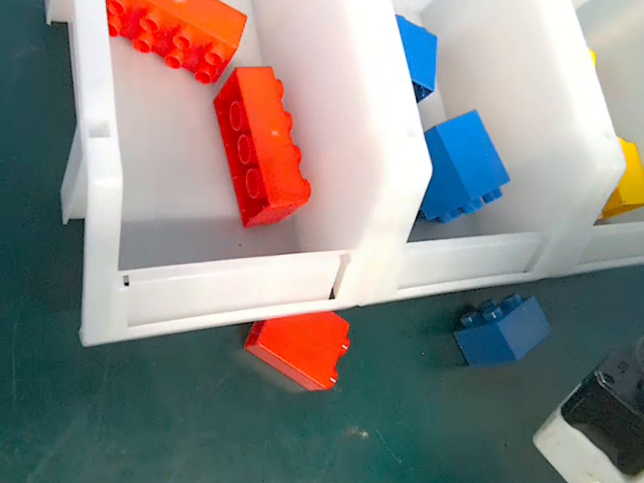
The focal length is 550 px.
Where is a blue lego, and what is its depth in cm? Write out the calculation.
Pixel: (502, 330)
Edge pixels: (460, 347), (544, 313)
Span in the image = sqrt((544 - 460)**2 + (347 - 313)**2) = 91 px
True span ~ 4.4 cm
Distance from the camera = focal length * true span / span in the image = 550 * 4.4 / 91 = 26.6 cm
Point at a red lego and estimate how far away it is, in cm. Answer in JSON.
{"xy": [300, 346], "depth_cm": 24.1}
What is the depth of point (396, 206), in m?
0.217
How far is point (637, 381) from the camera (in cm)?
20.4
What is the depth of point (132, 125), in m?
0.255
